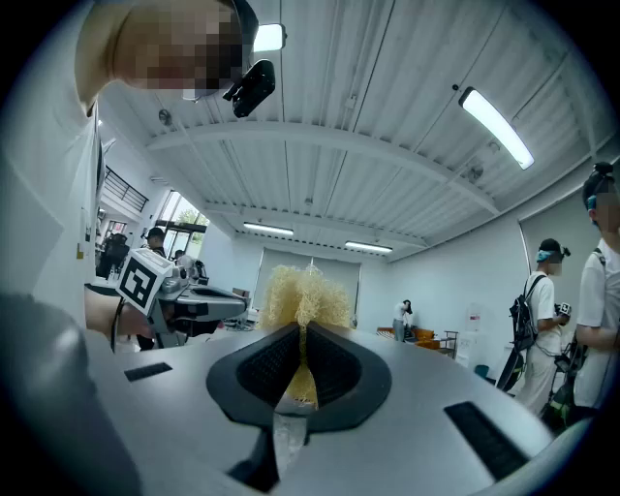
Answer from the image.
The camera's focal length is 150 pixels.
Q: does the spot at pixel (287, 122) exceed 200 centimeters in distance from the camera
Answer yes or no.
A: No.
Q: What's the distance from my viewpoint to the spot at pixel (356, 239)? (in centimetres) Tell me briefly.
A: 390 centimeters.
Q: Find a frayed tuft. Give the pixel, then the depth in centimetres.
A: (303, 294), 11 centimeters
